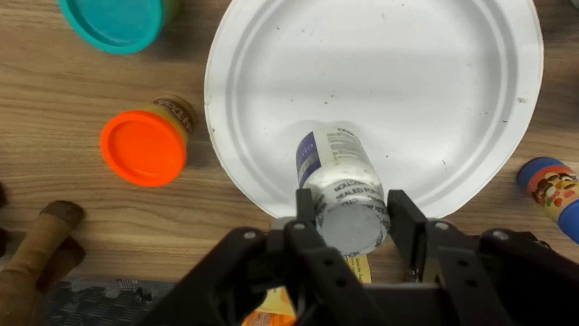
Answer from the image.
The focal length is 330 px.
I want to know how far the spot at column 500, row 234 is from the camera. Roughly is fine.
=> 12cm
I need to know: is the spot at column 498, row 216 over 10cm from the camera? Return a boolean.
=> true
Could you estimate how far the spot at column 435, row 16 is from the camera? Roughly is fine.
=> 21cm
Pick the nearer of the spot at column 98, row 165 and the spot at column 170, row 31.
=> the spot at column 170, row 31
What depth would a depth sensor at the camera report for the spot at column 377, row 48? Roughly is fine.
=> 22cm
Is the spot at column 214, row 94 less than 10cm out from the lens? Return a boolean.
=> false
